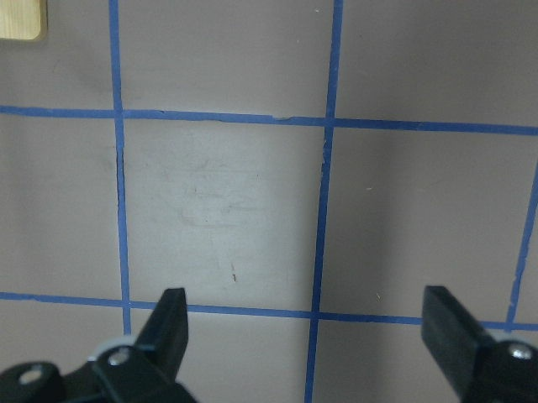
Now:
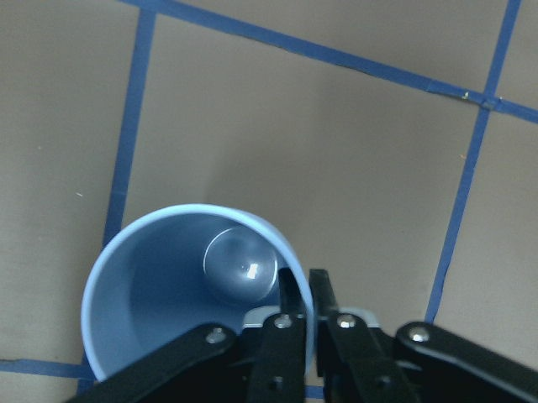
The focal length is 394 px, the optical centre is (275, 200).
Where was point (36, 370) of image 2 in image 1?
[303, 124]
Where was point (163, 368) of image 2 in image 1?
on the gripper
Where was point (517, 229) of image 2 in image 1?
out of view
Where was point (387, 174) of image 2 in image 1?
out of view
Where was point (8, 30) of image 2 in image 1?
out of view
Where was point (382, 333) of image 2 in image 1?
on the gripper
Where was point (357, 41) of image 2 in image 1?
out of view
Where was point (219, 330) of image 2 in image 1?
on the gripper
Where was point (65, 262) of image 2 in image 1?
[312, 54]
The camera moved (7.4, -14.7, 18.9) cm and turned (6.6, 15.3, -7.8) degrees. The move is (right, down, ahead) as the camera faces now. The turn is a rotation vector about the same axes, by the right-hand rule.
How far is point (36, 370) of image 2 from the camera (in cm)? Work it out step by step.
Same point in image 1: (303, 124)
Lens distortion: small
Without the rotation = (303, 124) rotated by (-6.6, -15.3, 7.8) degrees = (204, 167)
Shift in y = 167 − 370 = -203 px
Pixels from centre = 167 − 200 = -33 px
Depth = (focal length × move down − pixels from centre × move ahead) / shift = (394 × (-14.7) − (-33) × 18.9) / (-203) = (-5791.8 − (-623.7)) / (-203) = -5168.1 / (-203) = 25.5 cm
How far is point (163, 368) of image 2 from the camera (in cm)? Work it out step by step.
Same point in image 1: it moves with the camera, so can't triangulate
Depth ≈ 9.5 cm
